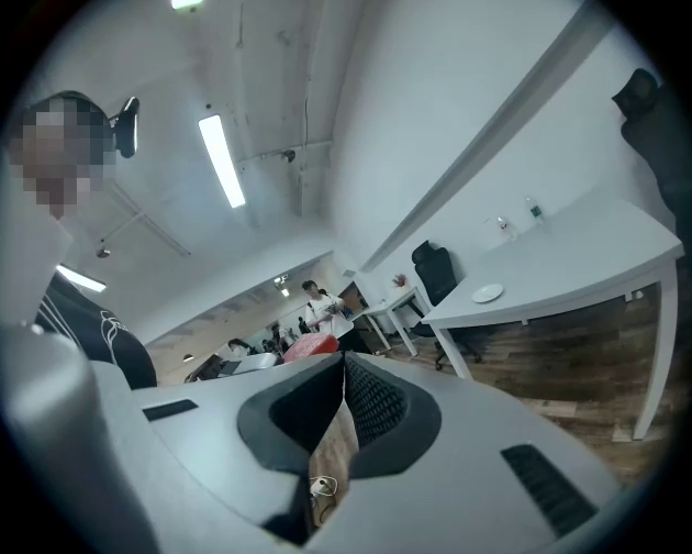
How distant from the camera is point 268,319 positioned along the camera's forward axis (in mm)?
4918

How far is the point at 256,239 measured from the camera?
2.95 meters

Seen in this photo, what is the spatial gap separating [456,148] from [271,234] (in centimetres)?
312.4

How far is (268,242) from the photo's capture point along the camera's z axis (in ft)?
9.82

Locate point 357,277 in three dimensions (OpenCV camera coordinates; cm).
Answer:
(23.2, 1.1, 332.6)

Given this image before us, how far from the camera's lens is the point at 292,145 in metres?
1.81

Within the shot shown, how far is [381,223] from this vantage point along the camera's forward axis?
1.99 meters

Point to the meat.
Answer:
(311,346)

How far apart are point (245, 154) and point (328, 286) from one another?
4399 millimetres

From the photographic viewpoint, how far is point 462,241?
4.351 ft

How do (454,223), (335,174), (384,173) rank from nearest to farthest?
(454,223) → (384,173) → (335,174)

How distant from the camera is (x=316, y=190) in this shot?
283.7 cm

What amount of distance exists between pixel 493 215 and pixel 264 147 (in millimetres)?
2525

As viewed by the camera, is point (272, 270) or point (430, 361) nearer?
point (430, 361)

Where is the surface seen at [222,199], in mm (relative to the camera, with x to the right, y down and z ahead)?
(-1936, -1205, 2108)

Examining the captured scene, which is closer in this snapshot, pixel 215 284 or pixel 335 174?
pixel 335 174

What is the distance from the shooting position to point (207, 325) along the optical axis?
4.35 metres

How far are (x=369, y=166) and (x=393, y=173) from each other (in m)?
0.37

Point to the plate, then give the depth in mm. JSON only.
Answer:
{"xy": [488, 294], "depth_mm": 546}
